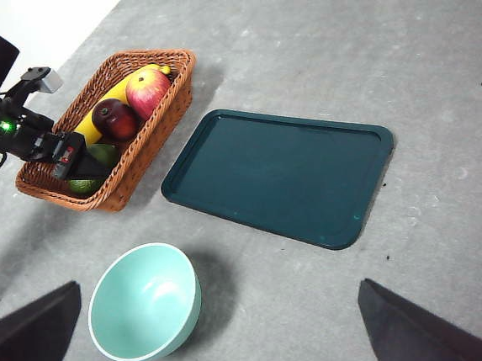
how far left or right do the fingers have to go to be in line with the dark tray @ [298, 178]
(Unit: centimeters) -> Right 9.3 cm.
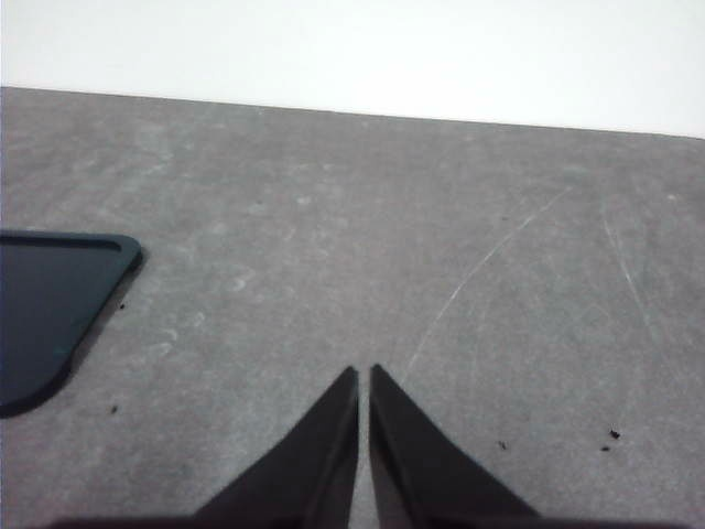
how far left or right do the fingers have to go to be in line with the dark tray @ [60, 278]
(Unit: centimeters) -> Left 20.1 cm.
